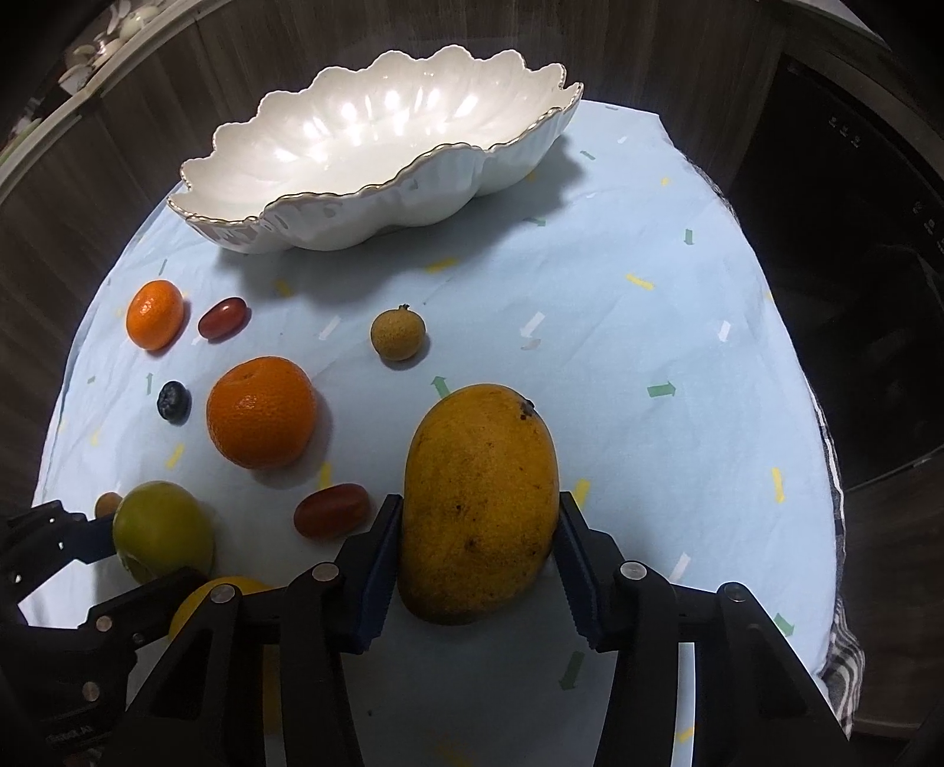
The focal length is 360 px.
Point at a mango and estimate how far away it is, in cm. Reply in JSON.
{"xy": [479, 483], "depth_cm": 9.6}
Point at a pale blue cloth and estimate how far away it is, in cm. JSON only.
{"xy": [679, 472], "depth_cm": 12.4}
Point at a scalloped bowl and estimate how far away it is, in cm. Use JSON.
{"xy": [388, 145], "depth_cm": 23.3}
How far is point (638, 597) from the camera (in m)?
0.066
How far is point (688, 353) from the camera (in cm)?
14.3
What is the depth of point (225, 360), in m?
0.160
